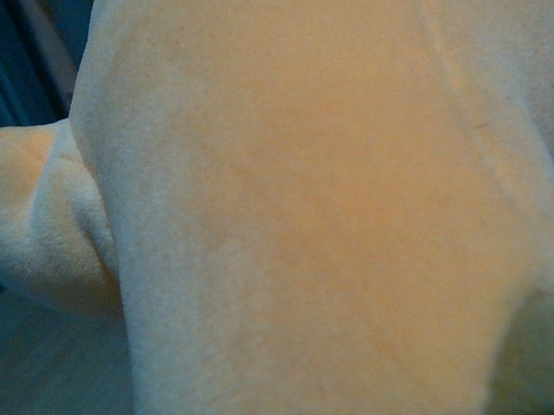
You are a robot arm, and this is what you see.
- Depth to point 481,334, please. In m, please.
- 0.055 meters.
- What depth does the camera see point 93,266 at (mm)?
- 100 millimeters.
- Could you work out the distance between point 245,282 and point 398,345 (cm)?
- 2.1 centimeters.
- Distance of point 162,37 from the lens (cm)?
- 7.2 centimeters.
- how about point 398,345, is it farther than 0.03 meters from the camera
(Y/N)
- Y.
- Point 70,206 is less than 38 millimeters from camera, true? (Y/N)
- N.
